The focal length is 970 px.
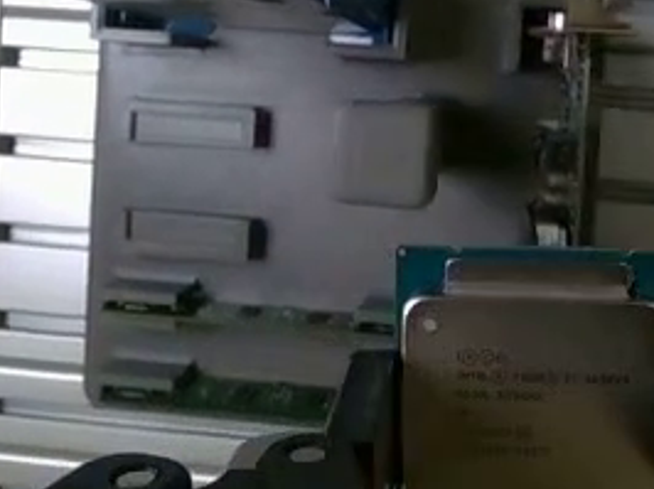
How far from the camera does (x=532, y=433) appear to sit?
0.454 feet

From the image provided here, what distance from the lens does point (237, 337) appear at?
422 mm

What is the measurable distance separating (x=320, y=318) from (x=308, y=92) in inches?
3.69

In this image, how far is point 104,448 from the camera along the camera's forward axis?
0.452 metres

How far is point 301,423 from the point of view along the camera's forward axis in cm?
40.4

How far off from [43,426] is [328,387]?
0.133 meters

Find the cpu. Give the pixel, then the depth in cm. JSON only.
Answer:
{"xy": [537, 416], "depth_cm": 13.8}

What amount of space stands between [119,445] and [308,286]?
112mm

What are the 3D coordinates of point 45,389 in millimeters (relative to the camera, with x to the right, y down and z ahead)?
(-122, 62, 456)

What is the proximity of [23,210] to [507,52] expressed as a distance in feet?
0.745

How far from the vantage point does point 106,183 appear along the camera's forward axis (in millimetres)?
426

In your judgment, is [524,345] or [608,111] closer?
[524,345]

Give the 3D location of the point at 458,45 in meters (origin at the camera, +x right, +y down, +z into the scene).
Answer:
(0.053, -0.081, 0.387)

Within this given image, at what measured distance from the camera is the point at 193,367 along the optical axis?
43.0 cm

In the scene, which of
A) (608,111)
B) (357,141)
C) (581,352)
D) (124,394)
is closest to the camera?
(581,352)

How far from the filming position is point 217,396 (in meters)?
0.418

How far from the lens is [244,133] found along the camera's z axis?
1.316ft

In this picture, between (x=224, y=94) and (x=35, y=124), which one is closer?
(x=224, y=94)
